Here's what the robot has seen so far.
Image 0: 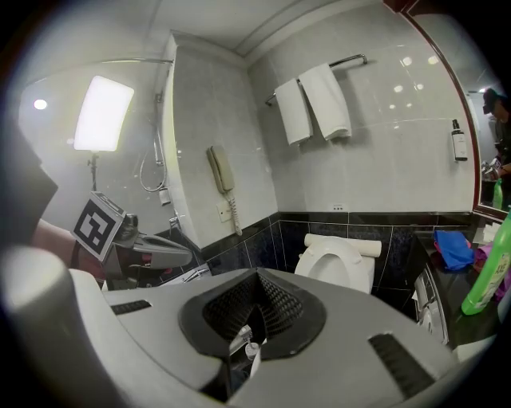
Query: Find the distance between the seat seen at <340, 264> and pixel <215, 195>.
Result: 24.7 inches.
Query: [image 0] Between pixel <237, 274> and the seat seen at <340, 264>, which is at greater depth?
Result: The seat seen at <340, 264>.
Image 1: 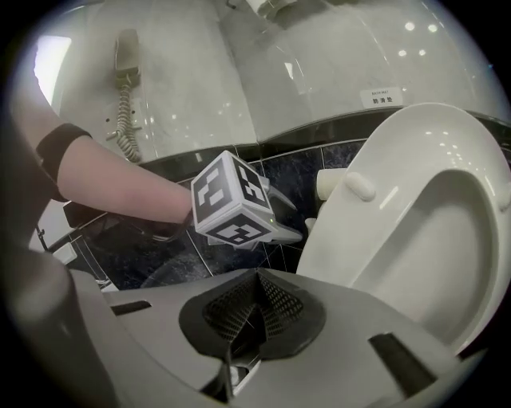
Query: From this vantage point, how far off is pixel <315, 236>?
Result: 5.7 inches.
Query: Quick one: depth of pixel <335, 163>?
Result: 11.2 inches.
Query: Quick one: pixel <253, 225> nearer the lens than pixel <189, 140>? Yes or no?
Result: Yes.
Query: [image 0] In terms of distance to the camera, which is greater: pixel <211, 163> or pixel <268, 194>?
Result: Pixel <268, 194>.
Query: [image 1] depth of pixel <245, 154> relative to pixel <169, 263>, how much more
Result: 5.7 inches.
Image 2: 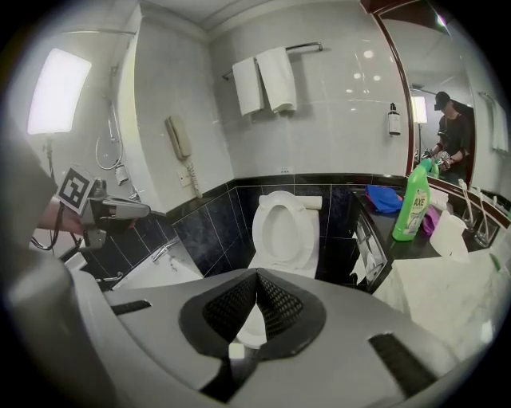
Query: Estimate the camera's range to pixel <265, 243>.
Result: 27.5 inches.
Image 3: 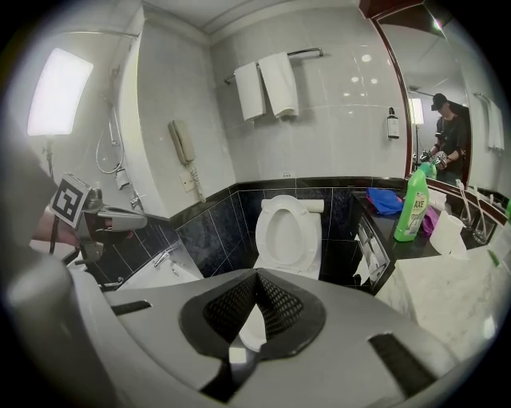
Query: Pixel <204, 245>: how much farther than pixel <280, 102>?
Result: 6.7 inches.
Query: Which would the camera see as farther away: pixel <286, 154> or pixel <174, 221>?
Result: Pixel <286, 154>.
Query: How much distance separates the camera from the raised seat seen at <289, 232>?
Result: 26.0 inches.
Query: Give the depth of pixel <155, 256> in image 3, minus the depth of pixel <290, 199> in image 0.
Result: 6.6 inches.
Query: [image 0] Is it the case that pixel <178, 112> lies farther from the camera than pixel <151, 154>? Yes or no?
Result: No.
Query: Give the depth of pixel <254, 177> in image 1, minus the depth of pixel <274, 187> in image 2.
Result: -26.6 inches.
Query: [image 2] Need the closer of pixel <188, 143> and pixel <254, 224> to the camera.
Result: Pixel <188, 143>.
